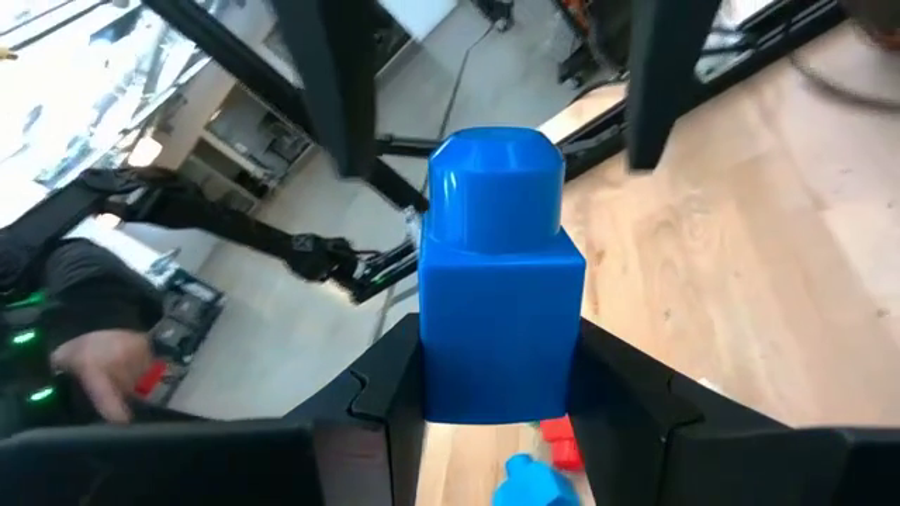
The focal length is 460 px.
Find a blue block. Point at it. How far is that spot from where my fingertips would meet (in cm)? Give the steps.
Where the fingertips would meet: pixel (496, 333), depth ≈ 10.9 cm
Blue block: pixel (495, 281), depth ≈ 8.4 cm
Ahead = object depth - fingertip depth = 8.4 - 10.9 = -2.5 cm
Right of the fingertips ≈ -0.2 cm
Down from the fingertips ≈ -1.4 cm
Straight-line distance = √(ahead² + right² + down²) = √((-2.5)² + (-0.2)² + (-1.4)²) = 2.9 cm
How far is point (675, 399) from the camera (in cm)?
6.4
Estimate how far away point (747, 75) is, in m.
0.47
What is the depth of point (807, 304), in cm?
30.7
